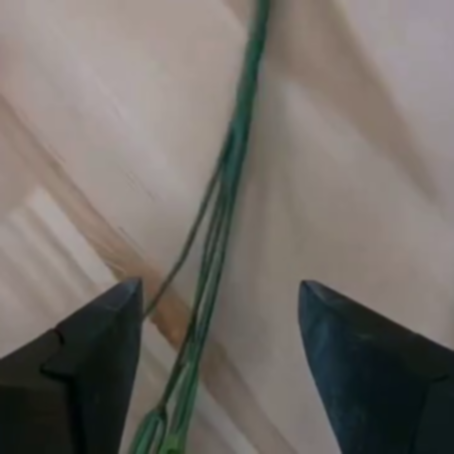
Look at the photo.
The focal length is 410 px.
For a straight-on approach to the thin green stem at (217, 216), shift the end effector 0.0 centimetres left and 1.0 centimetres up.
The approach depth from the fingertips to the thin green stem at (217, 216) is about 4.4 centimetres.
